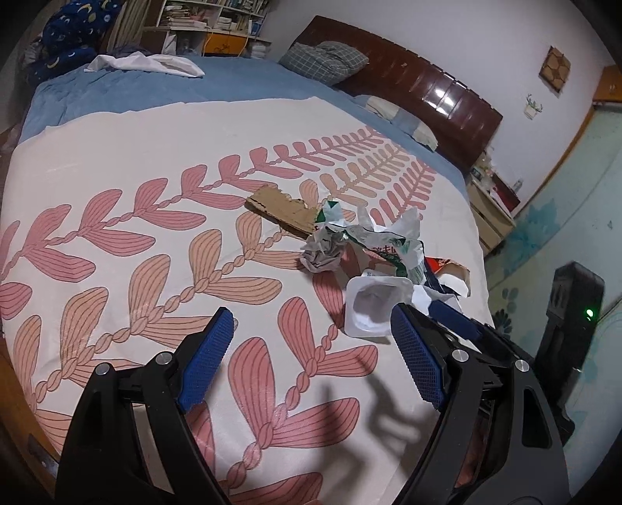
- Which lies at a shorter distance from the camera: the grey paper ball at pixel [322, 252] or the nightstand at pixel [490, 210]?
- the grey paper ball
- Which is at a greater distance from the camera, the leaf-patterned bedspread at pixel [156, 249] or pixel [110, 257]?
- the leaf-patterned bedspread at pixel [156, 249]
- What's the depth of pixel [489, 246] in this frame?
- about 152.3 cm
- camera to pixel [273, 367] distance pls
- about 16.8 cm
